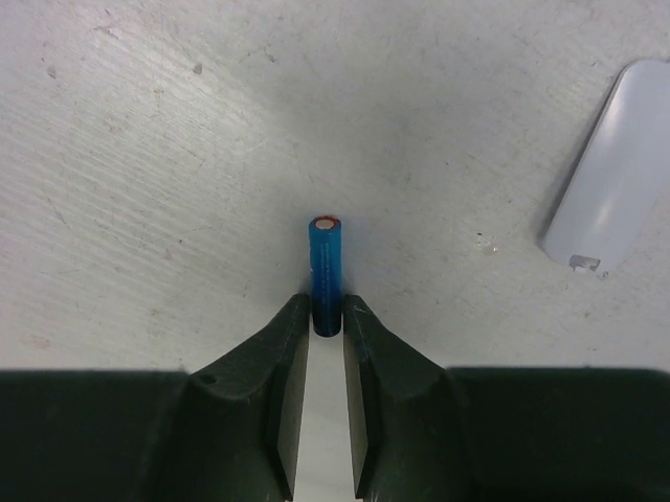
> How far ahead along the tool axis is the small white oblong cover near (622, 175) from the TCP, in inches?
The small white oblong cover near (622, 175): 0.5 in.
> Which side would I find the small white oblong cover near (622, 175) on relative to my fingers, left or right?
It's right for the small white oblong cover near (622, 175).
